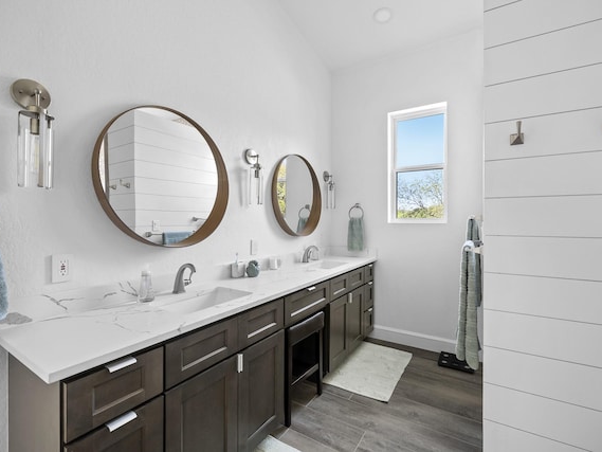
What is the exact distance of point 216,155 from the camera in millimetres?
2053

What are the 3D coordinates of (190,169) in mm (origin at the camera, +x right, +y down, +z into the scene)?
(-700, -358, 1924)

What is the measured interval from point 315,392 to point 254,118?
217cm

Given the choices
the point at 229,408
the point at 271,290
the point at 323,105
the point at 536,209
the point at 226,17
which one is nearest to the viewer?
the point at 536,209

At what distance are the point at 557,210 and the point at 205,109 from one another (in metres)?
1.98

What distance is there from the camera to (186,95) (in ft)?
6.24

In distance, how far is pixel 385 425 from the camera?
1872mm

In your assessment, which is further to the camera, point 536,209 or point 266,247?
point 266,247

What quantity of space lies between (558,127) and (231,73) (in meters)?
1.99

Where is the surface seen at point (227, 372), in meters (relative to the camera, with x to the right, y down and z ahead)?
(-0.34, 0.67, 1.39)

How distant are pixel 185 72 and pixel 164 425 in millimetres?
1880

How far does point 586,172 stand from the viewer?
109 cm

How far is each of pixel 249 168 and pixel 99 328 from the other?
1495 mm

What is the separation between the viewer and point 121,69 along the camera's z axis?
1.58 m

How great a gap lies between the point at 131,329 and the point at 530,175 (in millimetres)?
1658

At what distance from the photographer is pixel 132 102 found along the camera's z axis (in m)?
1.63

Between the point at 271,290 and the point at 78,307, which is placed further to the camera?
the point at 271,290

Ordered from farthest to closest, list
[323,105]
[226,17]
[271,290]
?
[323,105]
[226,17]
[271,290]

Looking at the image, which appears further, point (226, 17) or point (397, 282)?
point (397, 282)

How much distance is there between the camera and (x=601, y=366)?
1.08 metres

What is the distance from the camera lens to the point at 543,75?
115cm

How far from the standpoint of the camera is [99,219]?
150cm

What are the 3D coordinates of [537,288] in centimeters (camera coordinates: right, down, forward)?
(95, 25, 118)
